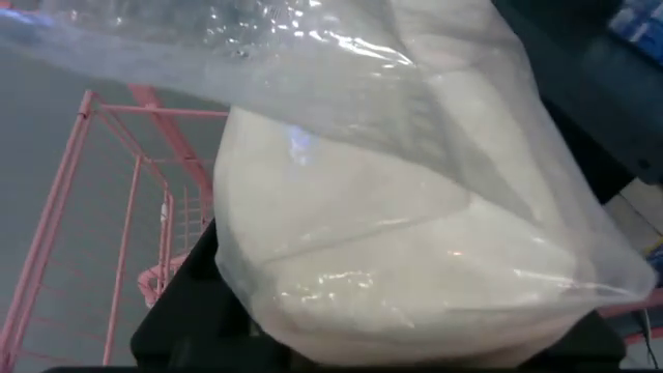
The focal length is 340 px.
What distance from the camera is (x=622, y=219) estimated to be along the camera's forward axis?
625mm

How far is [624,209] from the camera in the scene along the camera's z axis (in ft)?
2.056

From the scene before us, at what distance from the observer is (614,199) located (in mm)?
642

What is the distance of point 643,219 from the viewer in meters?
0.596

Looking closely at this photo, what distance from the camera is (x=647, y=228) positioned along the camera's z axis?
0.587 m

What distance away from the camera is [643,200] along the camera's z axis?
0.596m

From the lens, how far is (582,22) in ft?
1.183

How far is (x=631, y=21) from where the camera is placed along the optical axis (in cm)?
35.0

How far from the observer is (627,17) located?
0.352 meters
